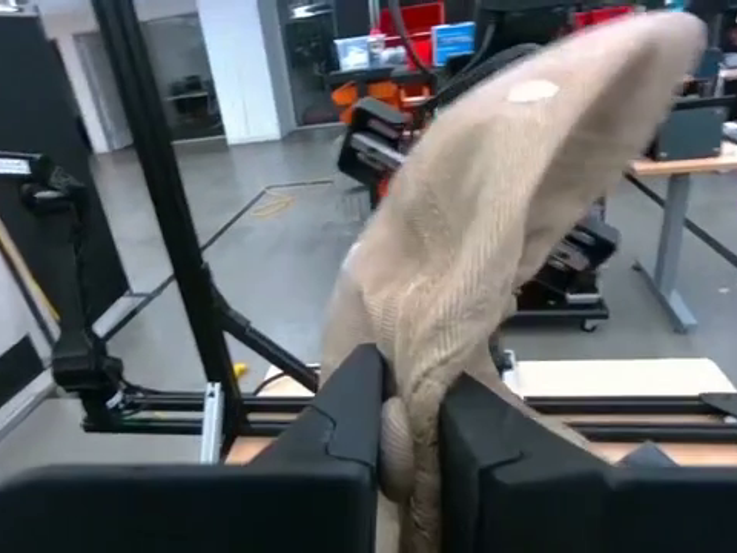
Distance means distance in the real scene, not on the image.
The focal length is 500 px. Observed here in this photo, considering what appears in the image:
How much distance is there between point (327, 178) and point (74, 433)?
3.601 metres

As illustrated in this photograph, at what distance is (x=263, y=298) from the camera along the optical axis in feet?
9.956

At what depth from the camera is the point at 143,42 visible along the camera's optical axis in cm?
54.8

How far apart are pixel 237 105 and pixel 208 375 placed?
5.663 m

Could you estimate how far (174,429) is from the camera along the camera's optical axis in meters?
0.794

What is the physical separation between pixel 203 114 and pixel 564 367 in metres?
5.916

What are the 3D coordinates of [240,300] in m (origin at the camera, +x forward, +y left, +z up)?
(3.052, 0.804, -0.149)

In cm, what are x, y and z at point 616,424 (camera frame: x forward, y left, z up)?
(70.0, -34.3, -20.6)

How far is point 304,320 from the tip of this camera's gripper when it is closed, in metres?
2.658

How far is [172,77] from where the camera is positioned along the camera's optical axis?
5.647 metres

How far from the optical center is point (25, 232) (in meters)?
2.433

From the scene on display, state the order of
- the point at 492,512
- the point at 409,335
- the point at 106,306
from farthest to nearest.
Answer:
the point at 106,306
the point at 409,335
the point at 492,512

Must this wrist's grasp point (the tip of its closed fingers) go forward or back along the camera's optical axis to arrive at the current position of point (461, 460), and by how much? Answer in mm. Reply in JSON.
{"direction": "back", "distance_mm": 43}

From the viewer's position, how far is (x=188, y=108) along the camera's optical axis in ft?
19.111

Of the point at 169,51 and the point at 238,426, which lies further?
the point at 169,51

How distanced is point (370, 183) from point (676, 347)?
229.4cm

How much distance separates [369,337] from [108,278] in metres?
3.563

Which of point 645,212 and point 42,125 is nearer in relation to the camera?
point 42,125

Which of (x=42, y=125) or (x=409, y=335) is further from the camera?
(x=42, y=125)

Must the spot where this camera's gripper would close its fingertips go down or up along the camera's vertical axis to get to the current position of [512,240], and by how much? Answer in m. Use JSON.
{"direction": "up", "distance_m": 0.026}

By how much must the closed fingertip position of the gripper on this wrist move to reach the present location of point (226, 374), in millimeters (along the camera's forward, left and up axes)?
(616, 217, -126)

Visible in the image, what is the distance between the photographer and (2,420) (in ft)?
7.343

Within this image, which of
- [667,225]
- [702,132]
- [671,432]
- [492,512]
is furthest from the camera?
[667,225]

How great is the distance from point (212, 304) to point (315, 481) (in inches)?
26.49

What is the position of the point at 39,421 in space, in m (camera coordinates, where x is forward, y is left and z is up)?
(2.253, 1.573, -0.693)

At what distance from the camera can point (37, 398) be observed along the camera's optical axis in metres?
2.368

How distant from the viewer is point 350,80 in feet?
8.631
